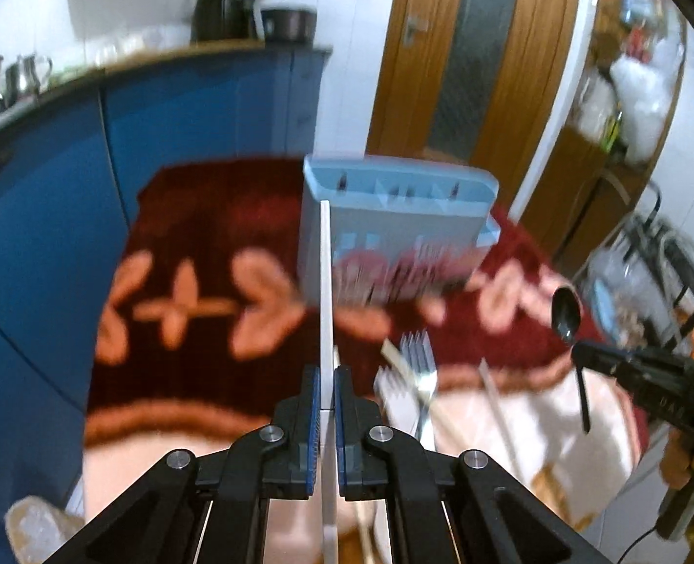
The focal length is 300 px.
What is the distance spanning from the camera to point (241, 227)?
323 mm

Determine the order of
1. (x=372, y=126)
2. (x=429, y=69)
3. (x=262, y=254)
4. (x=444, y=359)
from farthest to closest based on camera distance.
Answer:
1. (x=372, y=126)
2. (x=429, y=69)
3. (x=262, y=254)
4. (x=444, y=359)

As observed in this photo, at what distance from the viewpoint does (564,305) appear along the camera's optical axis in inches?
7.14

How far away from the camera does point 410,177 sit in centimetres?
25.8

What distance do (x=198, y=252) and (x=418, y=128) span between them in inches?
56.01

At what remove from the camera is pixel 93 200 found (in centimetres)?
41.8

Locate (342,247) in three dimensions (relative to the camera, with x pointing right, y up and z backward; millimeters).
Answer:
(-3, 25, -221)

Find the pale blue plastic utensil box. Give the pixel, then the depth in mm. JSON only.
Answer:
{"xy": [399, 205], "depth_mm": 200}

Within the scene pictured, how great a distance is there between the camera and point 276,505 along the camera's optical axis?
5.72 inches

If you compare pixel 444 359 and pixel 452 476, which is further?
pixel 444 359

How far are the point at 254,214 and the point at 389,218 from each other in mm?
199

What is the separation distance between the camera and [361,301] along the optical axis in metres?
0.274

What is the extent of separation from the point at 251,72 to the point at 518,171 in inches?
52.16

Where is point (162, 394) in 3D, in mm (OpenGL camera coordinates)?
(-133, -81, -178)

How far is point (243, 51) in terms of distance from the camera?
0.664 meters

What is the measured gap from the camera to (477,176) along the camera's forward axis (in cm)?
27.6

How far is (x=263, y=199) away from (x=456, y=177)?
23.7 centimetres

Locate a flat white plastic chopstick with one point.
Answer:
(325, 294)
